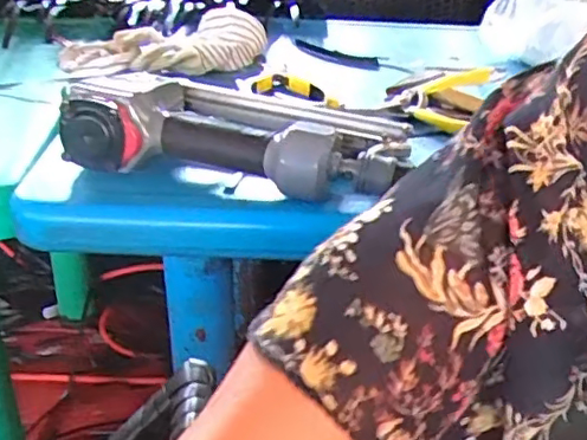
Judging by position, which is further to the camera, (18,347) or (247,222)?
(18,347)

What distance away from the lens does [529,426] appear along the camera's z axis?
236mm

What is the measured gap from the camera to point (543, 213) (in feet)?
0.73

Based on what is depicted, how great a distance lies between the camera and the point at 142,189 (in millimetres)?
494

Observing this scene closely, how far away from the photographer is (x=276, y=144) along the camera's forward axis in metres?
0.48

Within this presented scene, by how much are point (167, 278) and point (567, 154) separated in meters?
0.40

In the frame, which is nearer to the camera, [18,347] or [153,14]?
[153,14]

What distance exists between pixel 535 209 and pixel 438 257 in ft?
0.12

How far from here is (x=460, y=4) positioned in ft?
7.44

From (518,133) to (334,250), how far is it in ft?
0.25

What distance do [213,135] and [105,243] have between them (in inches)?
4.31

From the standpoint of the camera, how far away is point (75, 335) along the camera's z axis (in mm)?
1158

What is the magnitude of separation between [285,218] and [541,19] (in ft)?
1.76

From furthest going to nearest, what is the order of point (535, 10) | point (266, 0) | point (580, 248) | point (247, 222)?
point (266, 0) > point (535, 10) > point (247, 222) > point (580, 248)

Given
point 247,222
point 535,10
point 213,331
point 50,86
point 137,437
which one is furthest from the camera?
point 535,10

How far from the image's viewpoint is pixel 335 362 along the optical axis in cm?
22.3

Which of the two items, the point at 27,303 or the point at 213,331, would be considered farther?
the point at 27,303

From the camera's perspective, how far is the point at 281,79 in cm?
72.0

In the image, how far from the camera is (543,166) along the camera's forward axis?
0.737 feet

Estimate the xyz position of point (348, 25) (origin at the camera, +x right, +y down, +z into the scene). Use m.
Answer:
(0.079, -0.280, 0.973)

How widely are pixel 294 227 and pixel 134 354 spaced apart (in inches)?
28.49

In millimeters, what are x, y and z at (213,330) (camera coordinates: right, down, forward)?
(-70, 97, 592)

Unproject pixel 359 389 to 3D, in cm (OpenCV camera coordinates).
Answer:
(2.1, 5.5, 22.1)
